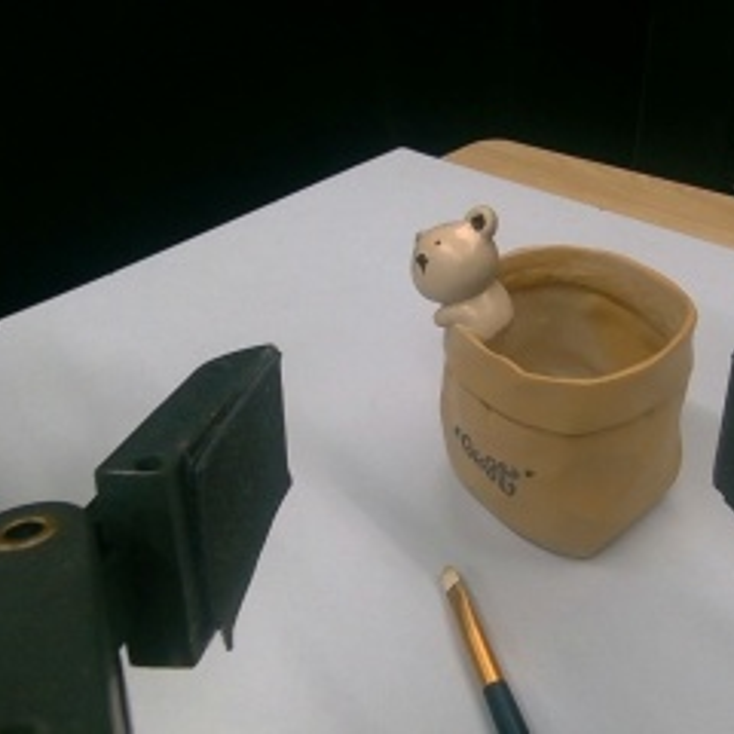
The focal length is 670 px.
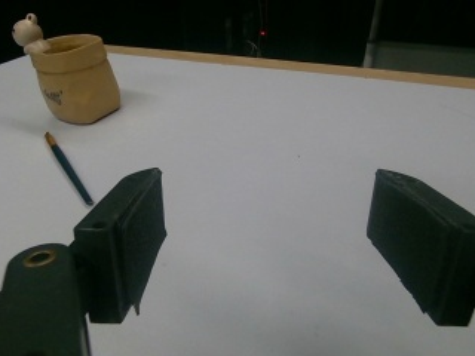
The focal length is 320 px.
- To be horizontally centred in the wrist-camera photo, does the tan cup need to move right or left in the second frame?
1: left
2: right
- 2
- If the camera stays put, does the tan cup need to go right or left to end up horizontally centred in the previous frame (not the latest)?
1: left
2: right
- 1
